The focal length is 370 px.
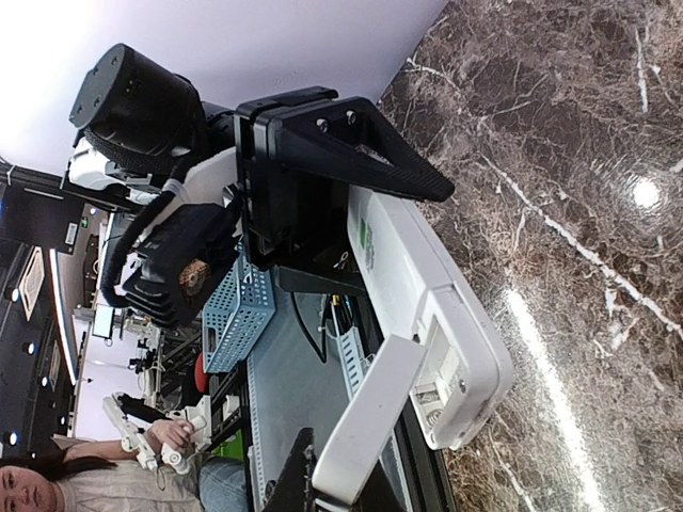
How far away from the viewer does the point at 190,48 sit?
0.465m

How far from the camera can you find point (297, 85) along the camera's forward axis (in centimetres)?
54.5

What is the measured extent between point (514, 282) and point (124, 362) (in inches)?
146.82

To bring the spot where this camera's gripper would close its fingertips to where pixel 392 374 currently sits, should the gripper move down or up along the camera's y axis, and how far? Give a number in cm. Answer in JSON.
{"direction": "up", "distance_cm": 2.8}

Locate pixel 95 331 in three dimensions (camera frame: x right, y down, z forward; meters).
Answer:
(-2.256, 0.709, 2.952)

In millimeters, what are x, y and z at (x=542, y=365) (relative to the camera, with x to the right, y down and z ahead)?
(164, 84, 244)

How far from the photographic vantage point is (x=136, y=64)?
0.521 ft

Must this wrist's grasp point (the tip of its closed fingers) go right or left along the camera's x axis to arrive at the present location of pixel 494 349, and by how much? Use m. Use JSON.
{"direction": "right", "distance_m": 0.043}

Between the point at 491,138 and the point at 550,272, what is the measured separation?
0.516ft

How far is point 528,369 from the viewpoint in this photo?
0.254 metres

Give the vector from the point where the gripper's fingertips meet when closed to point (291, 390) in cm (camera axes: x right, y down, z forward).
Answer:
(-6.8, 17.5, 49.7)

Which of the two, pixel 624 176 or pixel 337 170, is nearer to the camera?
pixel 337 170

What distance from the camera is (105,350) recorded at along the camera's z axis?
301.6cm

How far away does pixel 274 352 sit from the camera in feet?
2.240

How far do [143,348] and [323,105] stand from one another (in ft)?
11.963

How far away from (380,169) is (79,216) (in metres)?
0.872

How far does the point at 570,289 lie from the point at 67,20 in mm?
704

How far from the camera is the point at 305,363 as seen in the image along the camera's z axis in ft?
1.872

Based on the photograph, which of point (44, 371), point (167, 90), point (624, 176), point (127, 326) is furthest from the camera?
point (44, 371)

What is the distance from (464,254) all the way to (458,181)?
83mm

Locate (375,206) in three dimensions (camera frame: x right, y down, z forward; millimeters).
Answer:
(18, -21, 150)

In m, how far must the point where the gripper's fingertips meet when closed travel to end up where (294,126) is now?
0.122

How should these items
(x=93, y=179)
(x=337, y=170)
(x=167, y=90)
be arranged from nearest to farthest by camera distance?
(x=337, y=170) < (x=167, y=90) < (x=93, y=179)

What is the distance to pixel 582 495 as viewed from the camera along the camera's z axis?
0.180m

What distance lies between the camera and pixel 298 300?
0.644 meters

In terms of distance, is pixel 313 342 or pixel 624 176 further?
pixel 313 342

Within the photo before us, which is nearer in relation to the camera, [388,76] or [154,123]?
[154,123]
